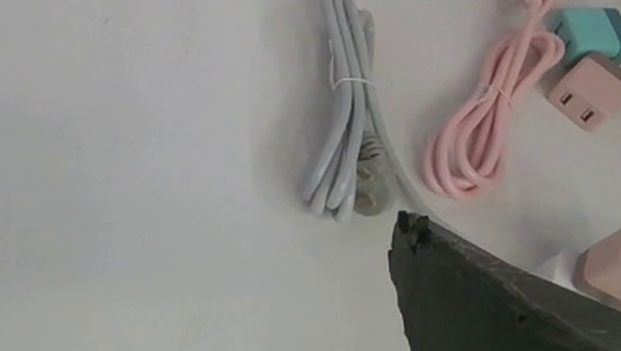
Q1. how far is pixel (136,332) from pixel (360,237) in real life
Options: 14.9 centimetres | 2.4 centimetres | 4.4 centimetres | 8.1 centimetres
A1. 14.9 centimetres

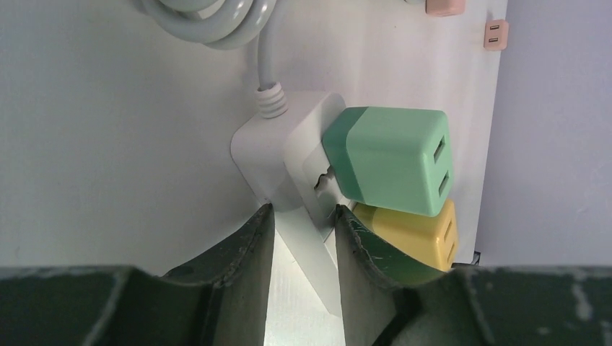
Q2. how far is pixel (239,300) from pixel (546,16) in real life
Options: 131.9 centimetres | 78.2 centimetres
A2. 78.2 centimetres

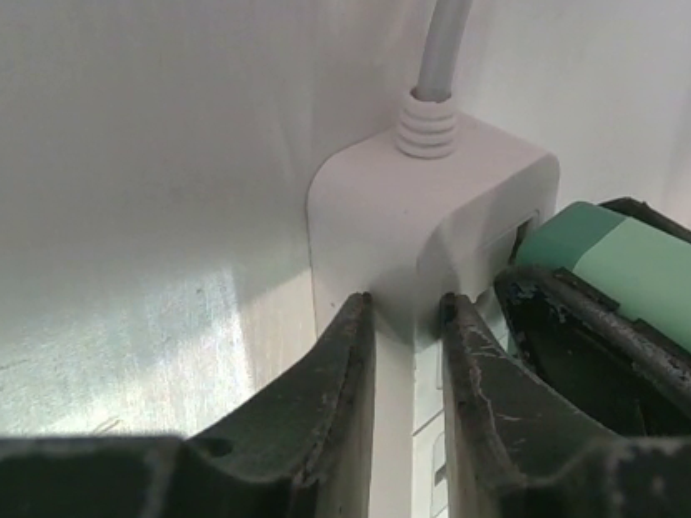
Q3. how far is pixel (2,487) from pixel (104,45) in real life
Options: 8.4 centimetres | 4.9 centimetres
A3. 8.4 centimetres

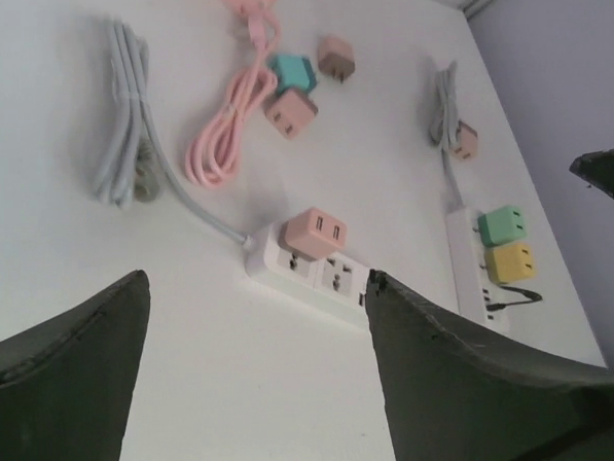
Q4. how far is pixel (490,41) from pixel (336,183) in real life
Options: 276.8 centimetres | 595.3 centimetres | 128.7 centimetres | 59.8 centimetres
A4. 59.8 centimetres

